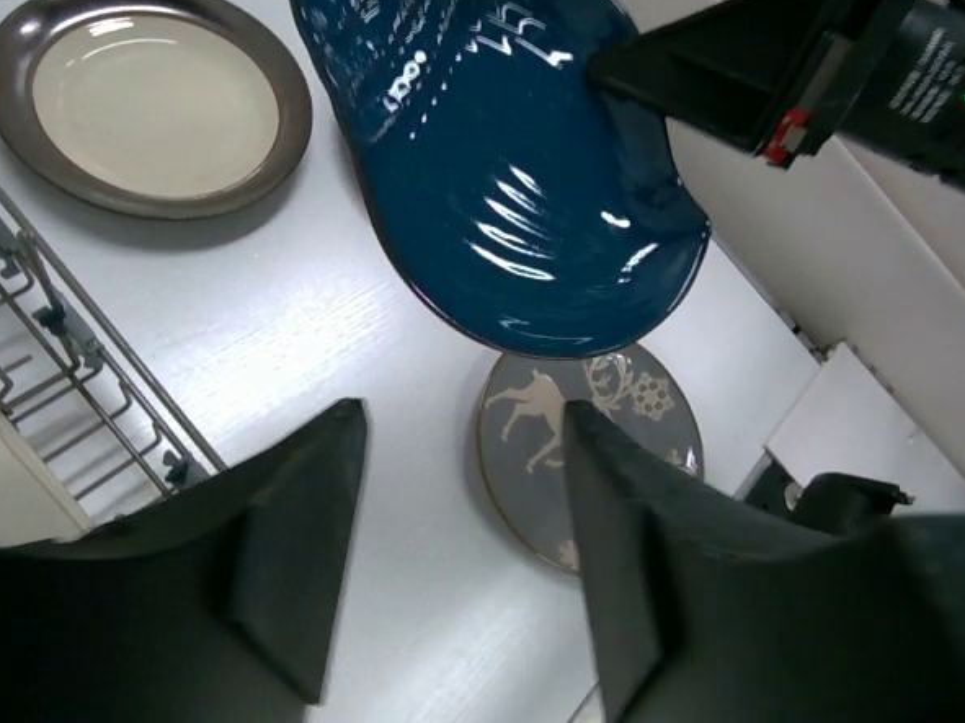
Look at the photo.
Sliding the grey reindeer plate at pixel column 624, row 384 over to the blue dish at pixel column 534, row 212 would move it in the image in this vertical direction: up.
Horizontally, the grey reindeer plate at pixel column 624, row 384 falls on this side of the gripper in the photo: right
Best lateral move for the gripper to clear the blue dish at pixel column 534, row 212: left.
